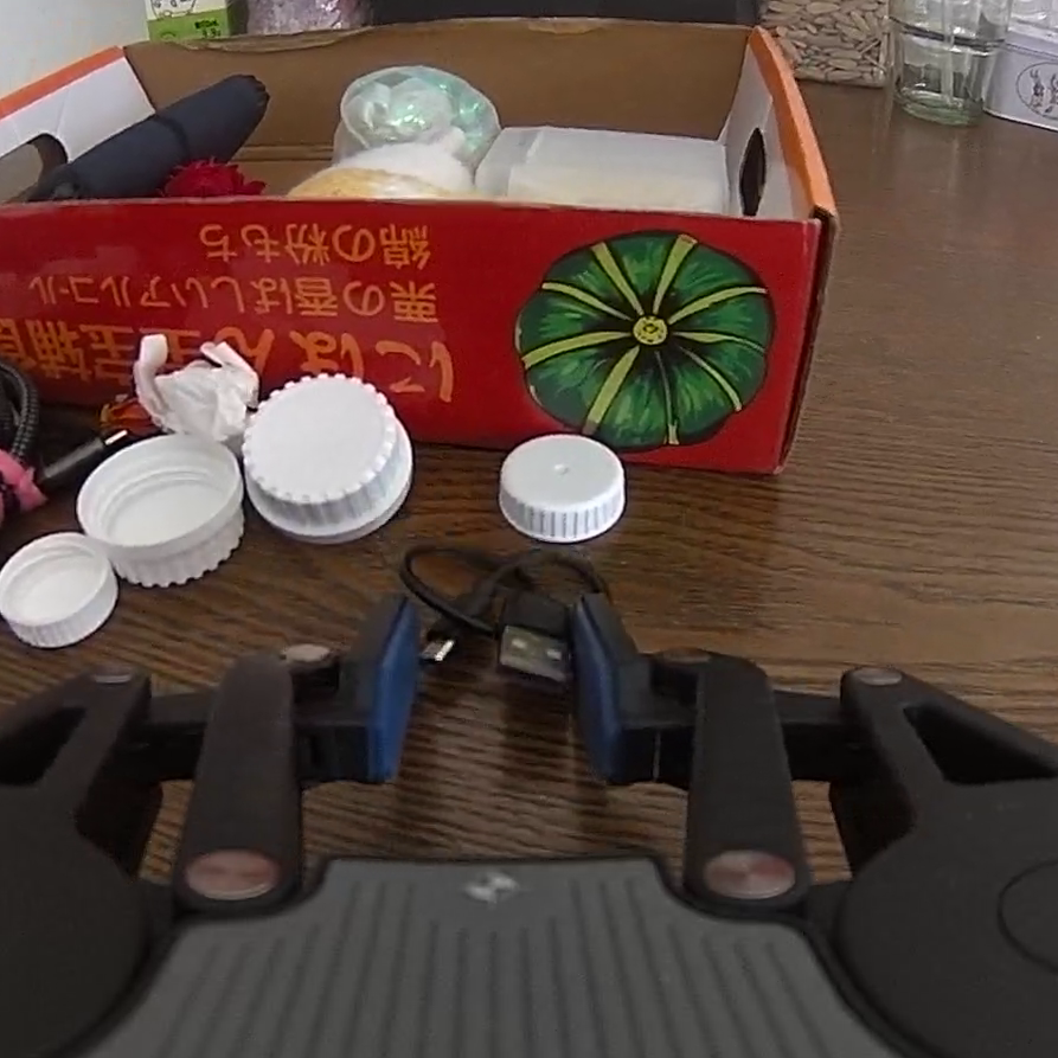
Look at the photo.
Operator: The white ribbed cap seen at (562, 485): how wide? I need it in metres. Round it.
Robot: 0.03 metres
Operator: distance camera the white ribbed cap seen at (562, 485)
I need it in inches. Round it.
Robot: 8 inches
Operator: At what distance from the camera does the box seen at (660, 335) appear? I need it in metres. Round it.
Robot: 0.20 metres
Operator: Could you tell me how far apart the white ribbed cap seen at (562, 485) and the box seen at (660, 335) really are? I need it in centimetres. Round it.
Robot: 4 centimetres
